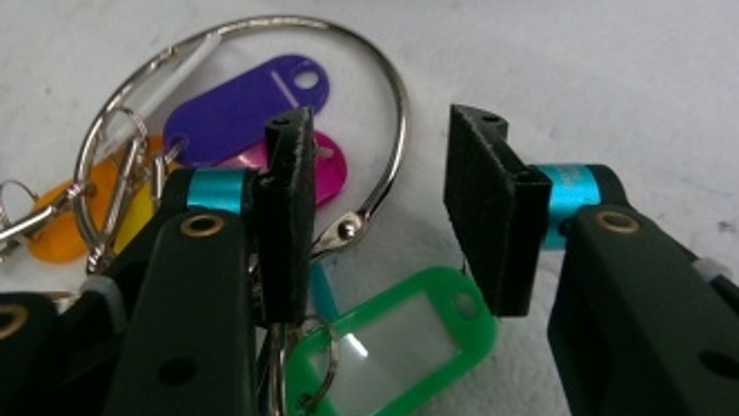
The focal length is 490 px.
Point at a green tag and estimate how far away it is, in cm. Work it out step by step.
Pixel: (419, 334)
Endpoints: (356, 307), (414, 408)
Size in the image = √((414 - 356)² + (408 - 307)²) = 116 px
Real size ≈ 2.2 cm
Depth = focal length · real size / size in the image = 490 · 2.2 / 116 = 9.3 cm
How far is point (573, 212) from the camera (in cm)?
7.5
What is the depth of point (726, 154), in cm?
11.0
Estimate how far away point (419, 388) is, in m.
0.097
